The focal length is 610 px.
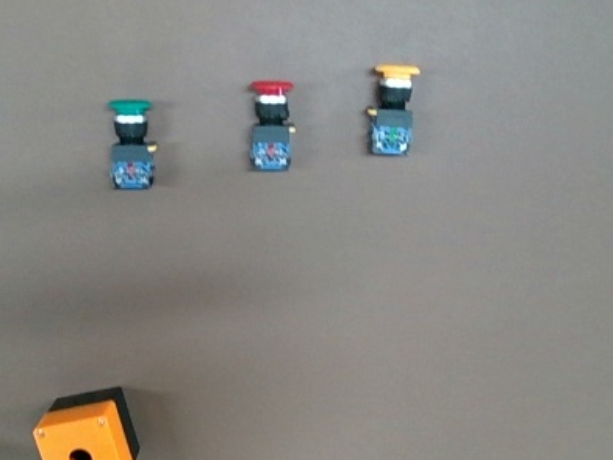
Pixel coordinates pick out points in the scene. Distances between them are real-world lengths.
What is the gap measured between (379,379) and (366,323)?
6.4 centimetres

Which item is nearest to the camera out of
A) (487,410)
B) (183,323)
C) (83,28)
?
(83,28)

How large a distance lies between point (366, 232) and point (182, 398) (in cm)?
25.4

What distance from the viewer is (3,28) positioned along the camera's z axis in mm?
532

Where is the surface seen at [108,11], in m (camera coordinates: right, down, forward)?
(-0.175, -0.192, 0.534)

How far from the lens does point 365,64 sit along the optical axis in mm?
556

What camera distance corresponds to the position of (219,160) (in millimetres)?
566

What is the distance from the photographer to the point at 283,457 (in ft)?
2.08

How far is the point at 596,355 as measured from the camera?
0.63 metres

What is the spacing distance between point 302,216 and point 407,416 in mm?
241

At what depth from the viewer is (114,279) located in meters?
0.58

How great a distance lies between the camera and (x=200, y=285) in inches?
23.22

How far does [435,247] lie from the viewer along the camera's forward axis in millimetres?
595

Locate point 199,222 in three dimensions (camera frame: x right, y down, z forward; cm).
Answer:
(-10.3, -0.6, 57.7)

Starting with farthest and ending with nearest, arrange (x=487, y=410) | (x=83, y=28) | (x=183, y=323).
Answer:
(x=487, y=410) → (x=183, y=323) → (x=83, y=28)

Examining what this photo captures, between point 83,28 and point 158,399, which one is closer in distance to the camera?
point 83,28

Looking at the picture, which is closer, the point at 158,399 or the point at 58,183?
the point at 58,183

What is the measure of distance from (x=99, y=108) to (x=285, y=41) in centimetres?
18.0

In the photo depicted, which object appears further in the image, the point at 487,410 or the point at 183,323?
the point at 487,410

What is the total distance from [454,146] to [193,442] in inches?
15.72

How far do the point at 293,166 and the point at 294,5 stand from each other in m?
0.14

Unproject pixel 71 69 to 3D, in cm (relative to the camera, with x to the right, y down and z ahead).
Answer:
(-21.2, -14.4, 54.2)

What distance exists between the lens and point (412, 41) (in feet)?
1.82
